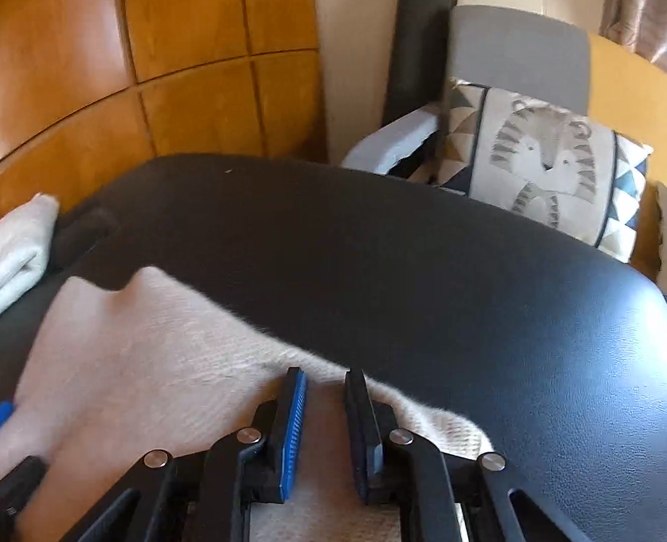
What depth does the camera see the spot at (283, 182) at? Answer in a sentence.
I'd say 35.3 cm.

distance camera the spot at (162, 345)
Tell me briefly.
Maybe 13.0 cm.

What's the distance to the spot at (199, 231) from the camera position? Answer in a sentence.
It's about 29.1 cm away.

